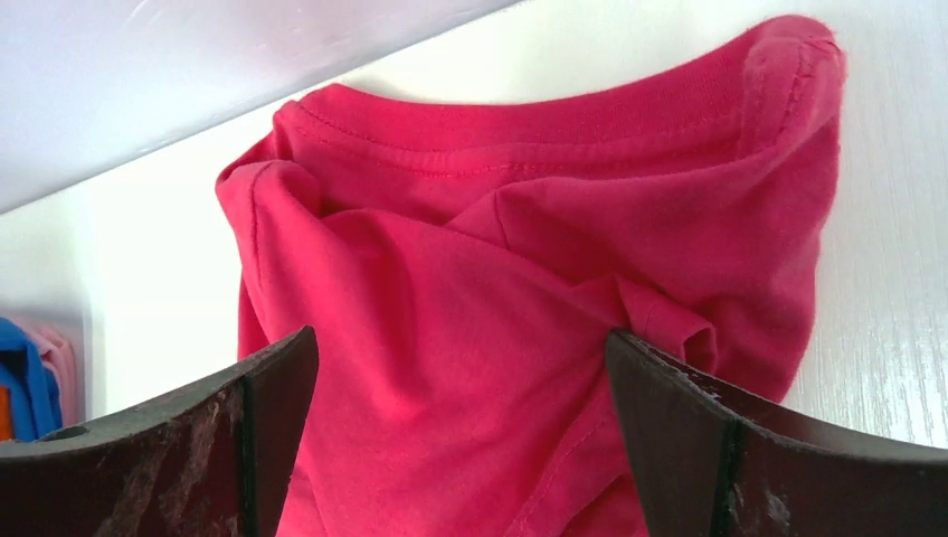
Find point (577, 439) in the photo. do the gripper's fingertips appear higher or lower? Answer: higher
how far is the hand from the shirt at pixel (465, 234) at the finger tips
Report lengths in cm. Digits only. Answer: 3.4
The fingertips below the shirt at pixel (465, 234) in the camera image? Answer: yes
